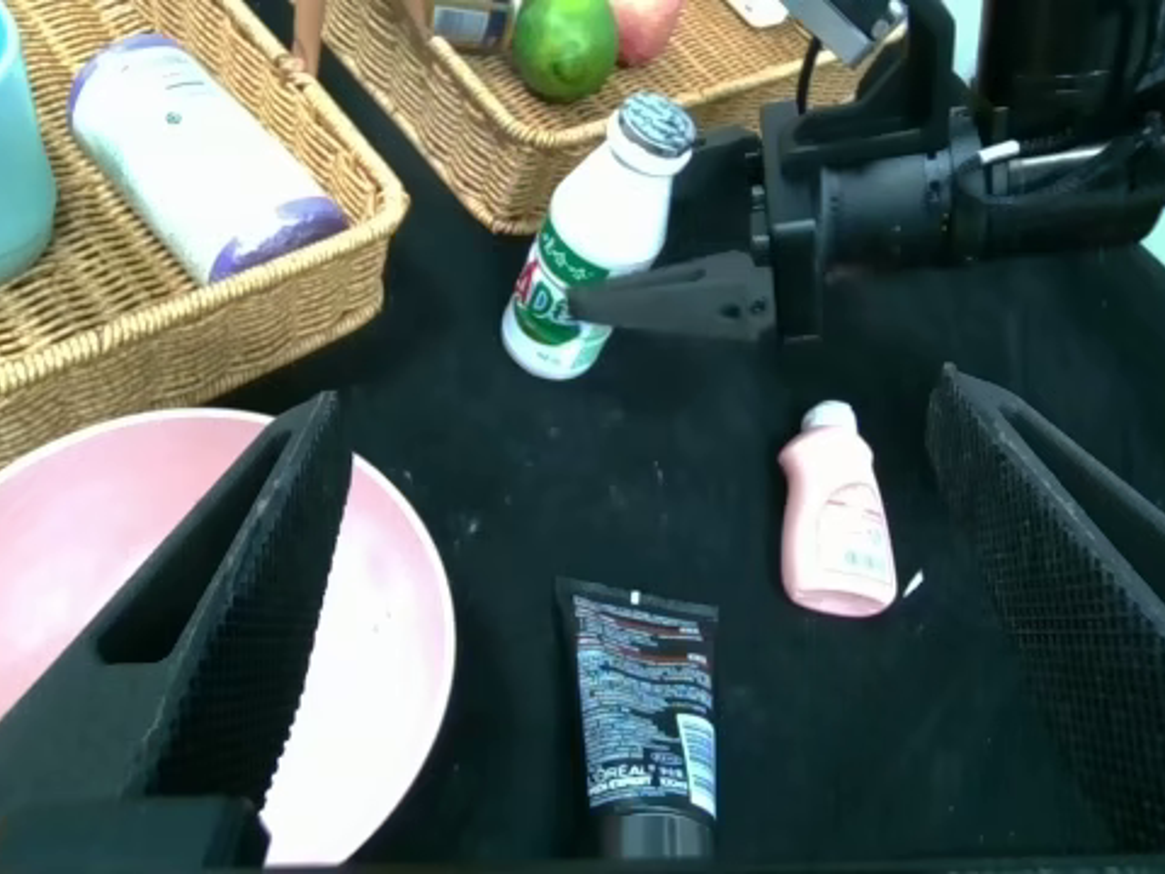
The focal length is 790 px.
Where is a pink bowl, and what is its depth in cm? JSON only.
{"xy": [10, 574], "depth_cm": 23.5}
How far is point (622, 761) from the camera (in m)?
0.276
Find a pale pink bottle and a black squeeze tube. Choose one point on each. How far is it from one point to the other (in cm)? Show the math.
Pale pink bottle: at (840, 574), depth ~ 35.8 cm
Black squeeze tube: at (641, 634), depth ~ 32.6 cm
Gap across the image ~ 9.6 cm
Depth gap = 35.8 - 32.6 = 3.2 cm
Straight-line distance = sqrt(gap across the image**2 + depth gap**2) = sqrt(9.6**2 + 3.2**2) = 10.1 cm
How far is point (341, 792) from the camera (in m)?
0.251
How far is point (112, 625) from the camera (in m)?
0.077
